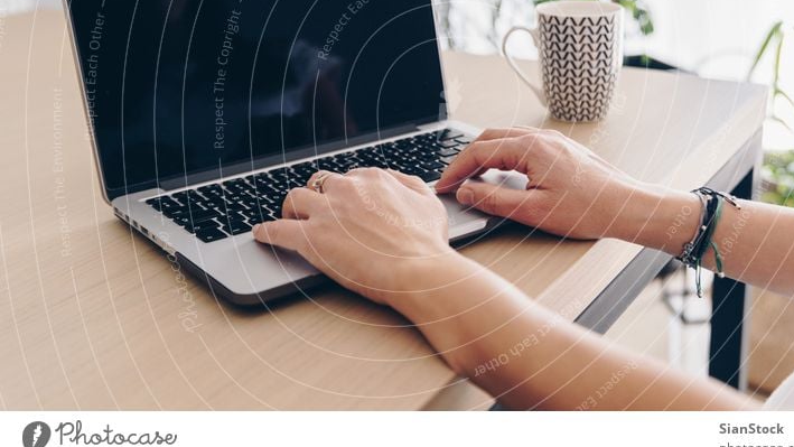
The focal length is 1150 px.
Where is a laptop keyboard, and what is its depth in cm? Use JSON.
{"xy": [278, 180], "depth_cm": 85.5}
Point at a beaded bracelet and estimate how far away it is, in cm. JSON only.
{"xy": [706, 233], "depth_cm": 84.7}
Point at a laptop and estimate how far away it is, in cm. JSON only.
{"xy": [253, 62], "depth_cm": 90.1}
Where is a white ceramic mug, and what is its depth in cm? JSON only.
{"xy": [576, 56], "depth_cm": 97.9}
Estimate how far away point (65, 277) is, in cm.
75.0
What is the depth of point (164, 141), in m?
0.850
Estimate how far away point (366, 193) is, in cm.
76.4
